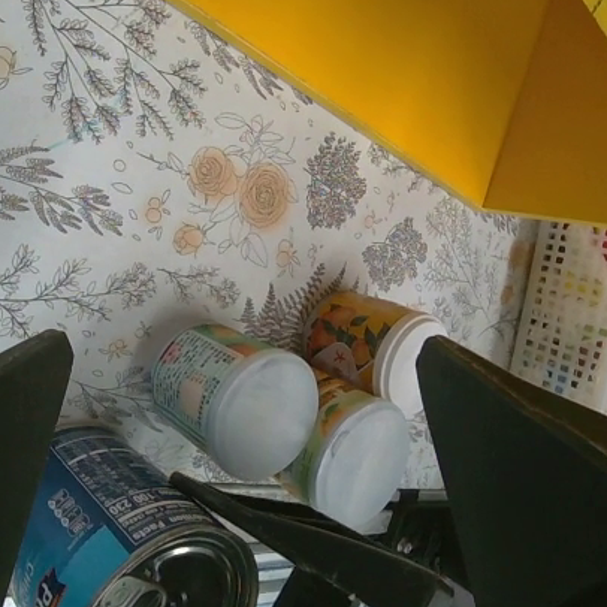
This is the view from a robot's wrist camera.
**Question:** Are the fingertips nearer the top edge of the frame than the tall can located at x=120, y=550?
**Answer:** yes

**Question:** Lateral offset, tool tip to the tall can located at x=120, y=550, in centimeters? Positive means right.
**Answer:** -4

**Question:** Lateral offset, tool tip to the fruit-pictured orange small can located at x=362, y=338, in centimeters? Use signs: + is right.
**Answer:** 7

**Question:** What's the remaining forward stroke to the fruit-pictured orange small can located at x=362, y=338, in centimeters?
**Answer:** 12

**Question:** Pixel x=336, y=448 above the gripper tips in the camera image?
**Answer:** no

